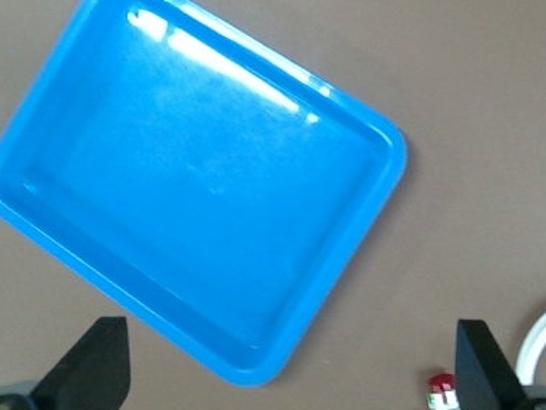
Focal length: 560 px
In reality, the blue tray is 13.1 inches wide.
The blue tray appears at a camera distance of 20.3 inches.
